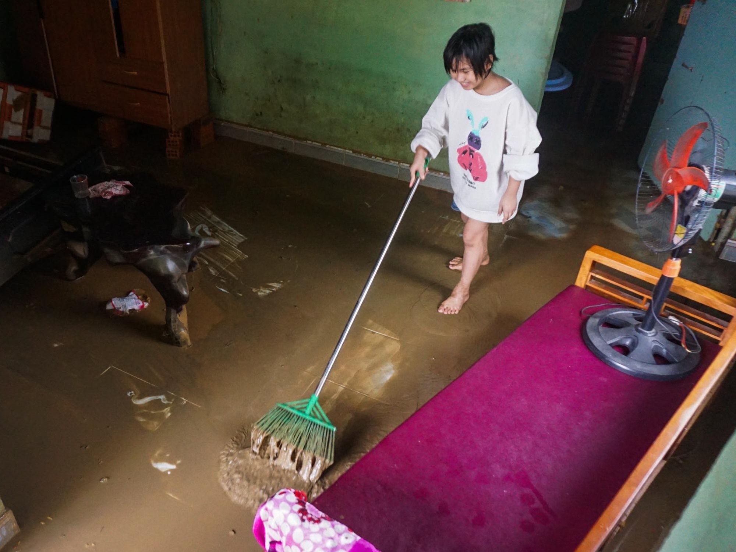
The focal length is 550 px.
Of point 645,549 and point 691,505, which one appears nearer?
point 691,505

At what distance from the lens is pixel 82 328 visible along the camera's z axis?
97.3 inches

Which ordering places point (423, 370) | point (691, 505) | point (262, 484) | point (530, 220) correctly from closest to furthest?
1. point (691, 505)
2. point (262, 484)
3. point (423, 370)
4. point (530, 220)

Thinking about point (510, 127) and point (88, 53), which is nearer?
point (510, 127)

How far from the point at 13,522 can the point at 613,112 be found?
17.5 feet

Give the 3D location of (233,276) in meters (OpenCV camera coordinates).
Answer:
(-0.70, 0.00, 2.86)

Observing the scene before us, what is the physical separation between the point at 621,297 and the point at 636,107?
3843 millimetres

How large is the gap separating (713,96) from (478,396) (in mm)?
2697

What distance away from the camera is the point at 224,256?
9.86ft

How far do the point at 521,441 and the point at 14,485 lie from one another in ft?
5.49

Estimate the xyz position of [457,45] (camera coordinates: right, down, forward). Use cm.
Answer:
(32, -82, 196)

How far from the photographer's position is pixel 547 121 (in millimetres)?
4918

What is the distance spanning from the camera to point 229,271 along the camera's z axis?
2.90 meters

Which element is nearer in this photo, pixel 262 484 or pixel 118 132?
pixel 262 484

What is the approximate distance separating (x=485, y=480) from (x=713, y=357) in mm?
971

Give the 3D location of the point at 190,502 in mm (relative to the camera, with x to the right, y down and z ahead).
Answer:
(-587, 751, 1825)

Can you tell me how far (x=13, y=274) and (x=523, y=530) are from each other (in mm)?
2355

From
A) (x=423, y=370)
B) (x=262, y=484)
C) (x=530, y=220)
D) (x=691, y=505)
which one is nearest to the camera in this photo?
(x=691, y=505)

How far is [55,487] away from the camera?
185 cm

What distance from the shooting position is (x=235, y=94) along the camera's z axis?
4105 mm

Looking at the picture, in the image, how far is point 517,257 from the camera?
10.4 feet

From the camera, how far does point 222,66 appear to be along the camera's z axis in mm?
4004

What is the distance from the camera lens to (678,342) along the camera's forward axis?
78.5 inches
